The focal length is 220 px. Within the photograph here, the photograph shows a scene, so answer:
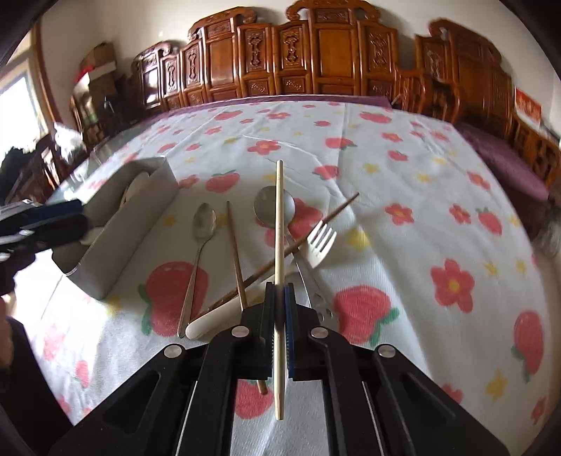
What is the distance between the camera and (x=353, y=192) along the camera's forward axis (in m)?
0.241

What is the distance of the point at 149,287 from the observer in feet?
0.610

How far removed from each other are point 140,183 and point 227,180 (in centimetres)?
14.4

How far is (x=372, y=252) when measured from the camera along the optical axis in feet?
0.606

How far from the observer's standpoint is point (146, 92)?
1.255 m

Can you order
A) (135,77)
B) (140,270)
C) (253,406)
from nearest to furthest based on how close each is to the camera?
(253,406) < (140,270) < (135,77)

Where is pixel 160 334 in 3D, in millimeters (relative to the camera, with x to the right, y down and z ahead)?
(-104, 85, 153)

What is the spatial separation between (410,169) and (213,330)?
0.318m

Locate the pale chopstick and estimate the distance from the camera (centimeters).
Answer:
(279,224), 14.4 centimeters

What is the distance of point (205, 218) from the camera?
24.1 centimetres

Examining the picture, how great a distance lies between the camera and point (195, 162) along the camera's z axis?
34.1cm

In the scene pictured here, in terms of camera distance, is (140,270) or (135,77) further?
(135,77)

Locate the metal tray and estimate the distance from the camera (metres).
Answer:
(140, 224), 0.223 metres

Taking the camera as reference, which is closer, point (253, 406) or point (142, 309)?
point (253, 406)

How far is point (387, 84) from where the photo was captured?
82.3 centimetres

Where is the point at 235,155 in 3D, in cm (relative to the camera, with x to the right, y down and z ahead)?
(-7.3, -13.5, 33.5)

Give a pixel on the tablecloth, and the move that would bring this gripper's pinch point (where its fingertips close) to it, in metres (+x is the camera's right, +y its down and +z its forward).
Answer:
(403, 182), offset (0.162, -0.107, 0.115)

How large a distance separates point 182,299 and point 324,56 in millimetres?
1269

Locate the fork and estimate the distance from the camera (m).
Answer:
(317, 241), 0.184 m

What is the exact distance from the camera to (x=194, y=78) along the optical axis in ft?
3.630

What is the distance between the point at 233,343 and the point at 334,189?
217mm
